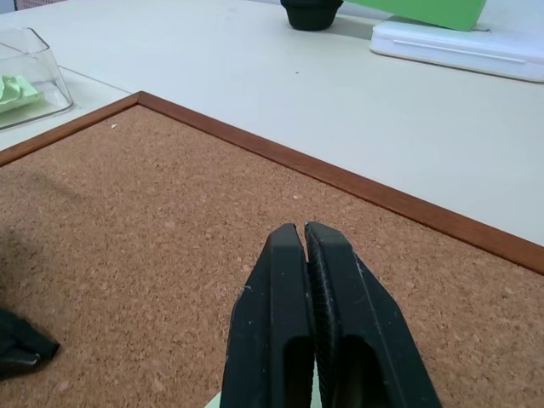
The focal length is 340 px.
- the point at (427, 299) vs the point at (426, 78) farther: the point at (426, 78)
- far object the point at (319, 87) vs the point at (45, 383): the point at (319, 87)
- viewer distance to the point at (394, 47): 0.38 m
- the point at (23, 118) or the point at (291, 151) farther away: the point at (23, 118)
- dist the point at (319, 87) to the point at (23, 118): 0.28 m
- measured distance the point at (45, 383) to the point at (426, 78): 0.38 m
- the point at (394, 47) to the point at (427, 299) dist: 0.33 m
